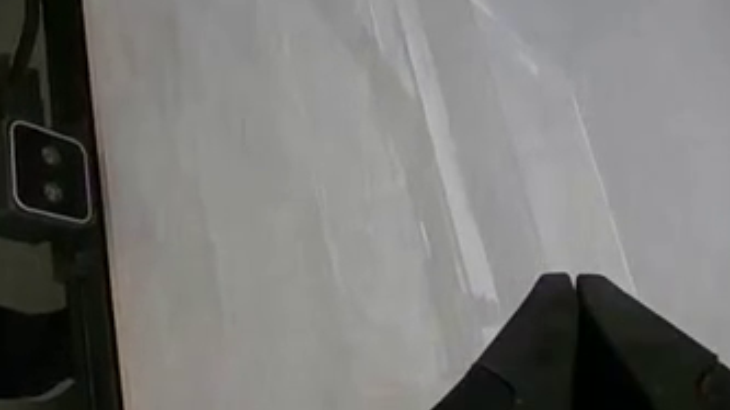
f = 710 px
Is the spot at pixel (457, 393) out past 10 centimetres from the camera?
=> no
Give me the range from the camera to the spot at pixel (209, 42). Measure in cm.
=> 38.8 centimetres
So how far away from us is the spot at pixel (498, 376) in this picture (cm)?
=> 7.1 centimetres
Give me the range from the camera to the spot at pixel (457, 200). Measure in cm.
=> 32.8 centimetres
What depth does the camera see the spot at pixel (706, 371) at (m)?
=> 0.068 metres
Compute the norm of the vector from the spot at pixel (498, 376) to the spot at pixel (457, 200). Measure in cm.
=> 25.9 centimetres
